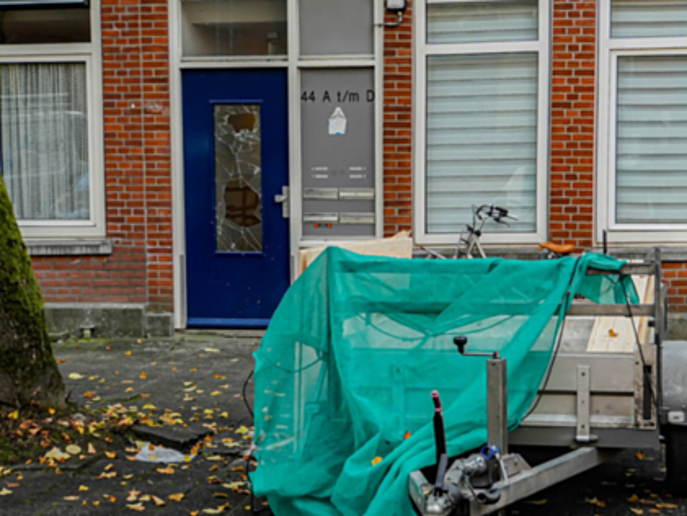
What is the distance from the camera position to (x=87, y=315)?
1098 centimetres

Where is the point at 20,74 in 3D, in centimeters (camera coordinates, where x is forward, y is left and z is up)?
(1132, 341, 195)

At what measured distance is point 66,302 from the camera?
1108 cm

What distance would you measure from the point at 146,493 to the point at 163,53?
5.91 metres

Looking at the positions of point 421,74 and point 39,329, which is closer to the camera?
point 39,329

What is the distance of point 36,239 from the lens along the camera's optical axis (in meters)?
11.2

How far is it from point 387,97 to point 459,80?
0.76m

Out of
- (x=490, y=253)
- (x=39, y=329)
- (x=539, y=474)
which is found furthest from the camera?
(x=490, y=253)

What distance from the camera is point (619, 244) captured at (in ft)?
32.6

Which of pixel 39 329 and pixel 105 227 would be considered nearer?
pixel 39 329

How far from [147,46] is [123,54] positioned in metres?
0.28

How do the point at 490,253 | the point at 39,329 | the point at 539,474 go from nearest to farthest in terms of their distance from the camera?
the point at 539,474, the point at 39,329, the point at 490,253

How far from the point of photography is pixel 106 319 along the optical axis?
10.9 metres

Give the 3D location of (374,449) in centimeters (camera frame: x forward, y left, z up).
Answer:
(488, -15, -90)

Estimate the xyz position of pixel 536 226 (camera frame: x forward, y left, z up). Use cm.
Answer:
(1019, -191, 32)

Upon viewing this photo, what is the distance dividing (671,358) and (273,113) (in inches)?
237

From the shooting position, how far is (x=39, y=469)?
628 centimetres

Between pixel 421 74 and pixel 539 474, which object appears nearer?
pixel 539 474

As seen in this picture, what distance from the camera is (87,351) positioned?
1036 centimetres

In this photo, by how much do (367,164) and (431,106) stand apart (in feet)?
2.82

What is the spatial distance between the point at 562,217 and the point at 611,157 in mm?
761

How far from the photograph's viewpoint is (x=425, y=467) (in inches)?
186

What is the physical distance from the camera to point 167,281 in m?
10.8
